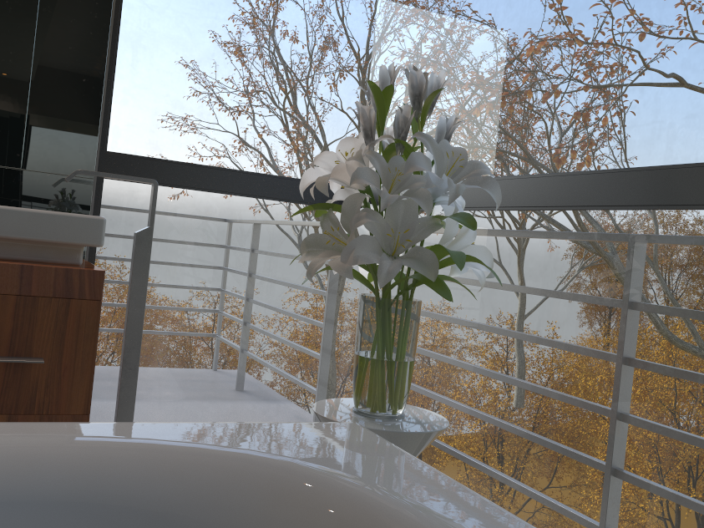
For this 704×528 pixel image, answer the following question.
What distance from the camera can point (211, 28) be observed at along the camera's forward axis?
16.7 ft

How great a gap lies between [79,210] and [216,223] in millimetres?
2712

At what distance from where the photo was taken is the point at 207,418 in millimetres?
7588

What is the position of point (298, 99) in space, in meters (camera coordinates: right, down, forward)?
(-0.40, -1.22, 5.43)

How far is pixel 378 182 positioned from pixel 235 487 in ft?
2.32

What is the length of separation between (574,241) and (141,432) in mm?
12746

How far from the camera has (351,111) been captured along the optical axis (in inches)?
226

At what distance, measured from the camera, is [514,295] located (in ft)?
13.2

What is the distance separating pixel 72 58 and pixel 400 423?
64.6 inches

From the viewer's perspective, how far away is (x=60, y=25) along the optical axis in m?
2.36

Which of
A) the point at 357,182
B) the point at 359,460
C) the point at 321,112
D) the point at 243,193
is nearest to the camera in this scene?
the point at 359,460

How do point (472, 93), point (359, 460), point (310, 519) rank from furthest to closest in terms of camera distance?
point (472, 93) > point (359, 460) > point (310, 519)

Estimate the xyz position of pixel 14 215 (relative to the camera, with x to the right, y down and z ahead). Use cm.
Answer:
(-91, -13, 197)

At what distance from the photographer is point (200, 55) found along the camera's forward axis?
5061 mm

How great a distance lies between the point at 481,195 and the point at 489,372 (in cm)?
408

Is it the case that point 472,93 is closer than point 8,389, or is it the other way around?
point 8,389

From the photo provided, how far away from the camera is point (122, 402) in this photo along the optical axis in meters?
2.25

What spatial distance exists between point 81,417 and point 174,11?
3.63 m

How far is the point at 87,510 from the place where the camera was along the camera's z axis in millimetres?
1049

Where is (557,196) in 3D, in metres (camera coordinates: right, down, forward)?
(0.51, -0.17, 1.86)

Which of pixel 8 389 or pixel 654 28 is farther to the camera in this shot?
pixel 654 28

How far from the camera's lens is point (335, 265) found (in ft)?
4.95

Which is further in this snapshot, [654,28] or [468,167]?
[654,28]
